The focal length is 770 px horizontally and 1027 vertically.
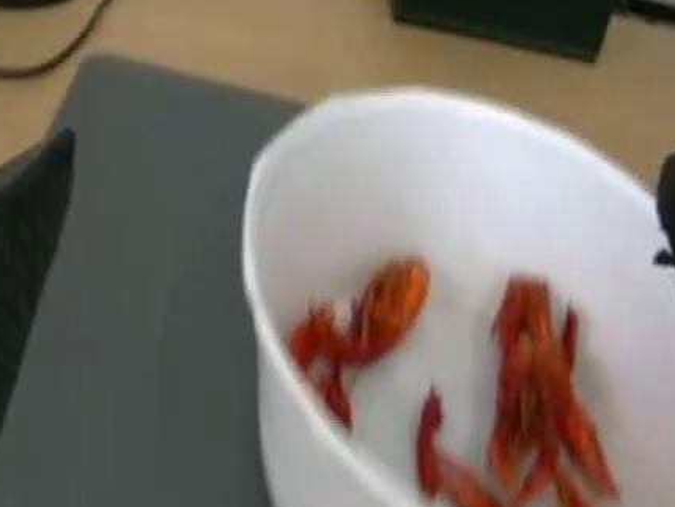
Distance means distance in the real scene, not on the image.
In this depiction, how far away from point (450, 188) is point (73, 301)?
211 mm

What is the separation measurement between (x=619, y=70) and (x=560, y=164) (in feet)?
1.182

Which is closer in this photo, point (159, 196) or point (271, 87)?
point (159, 196)

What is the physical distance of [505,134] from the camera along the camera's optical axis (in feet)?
1.379

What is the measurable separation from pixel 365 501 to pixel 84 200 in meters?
0.264

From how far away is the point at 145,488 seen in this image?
13.86 inches

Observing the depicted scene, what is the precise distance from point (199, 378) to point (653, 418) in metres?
0.221

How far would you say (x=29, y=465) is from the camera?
1.132 ft

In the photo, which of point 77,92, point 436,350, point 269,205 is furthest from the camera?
point 77,92

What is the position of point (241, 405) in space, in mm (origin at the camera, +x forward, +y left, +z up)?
(392, 48, -57)

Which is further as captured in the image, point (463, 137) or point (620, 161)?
point (620, 161)

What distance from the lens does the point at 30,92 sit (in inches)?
20.61

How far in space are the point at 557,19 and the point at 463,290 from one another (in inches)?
13.63

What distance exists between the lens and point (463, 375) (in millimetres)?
409

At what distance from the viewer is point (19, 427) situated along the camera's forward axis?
35.5 cm

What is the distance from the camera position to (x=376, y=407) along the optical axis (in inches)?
15.24

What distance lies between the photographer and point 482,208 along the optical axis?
42.8 centimetres

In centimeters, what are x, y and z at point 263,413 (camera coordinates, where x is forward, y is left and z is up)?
(32.5, 3.1, -4.9)

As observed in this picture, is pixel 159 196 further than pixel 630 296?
Yes

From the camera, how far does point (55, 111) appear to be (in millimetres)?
516

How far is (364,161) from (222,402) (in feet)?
0.392

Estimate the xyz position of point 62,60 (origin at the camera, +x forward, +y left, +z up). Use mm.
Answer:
(556, 205, 108)

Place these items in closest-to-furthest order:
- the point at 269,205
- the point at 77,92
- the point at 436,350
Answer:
the point at 269,205 < the point at 436,350 < the point at 77,92
